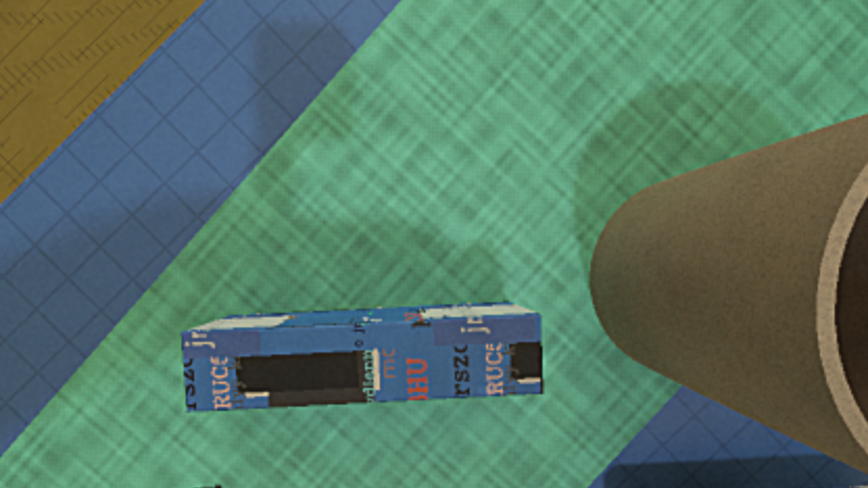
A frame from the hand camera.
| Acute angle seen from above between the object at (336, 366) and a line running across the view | 3 degrees |
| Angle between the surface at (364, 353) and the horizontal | 0 degrees |
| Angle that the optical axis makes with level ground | 86 degrees |
